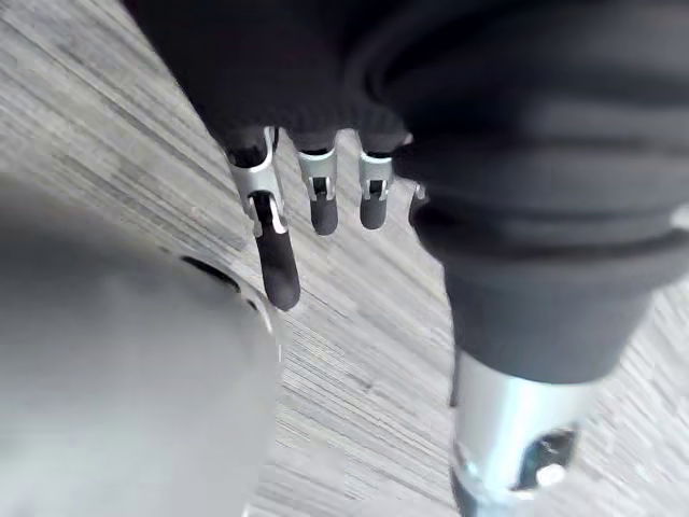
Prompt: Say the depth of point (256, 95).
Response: It's 7.4 centimetres away.

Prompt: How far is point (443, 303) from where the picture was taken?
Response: The camera is 76.7 centimetres from point (443, 303).

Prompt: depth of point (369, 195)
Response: 18.3 centimetres, roughly.

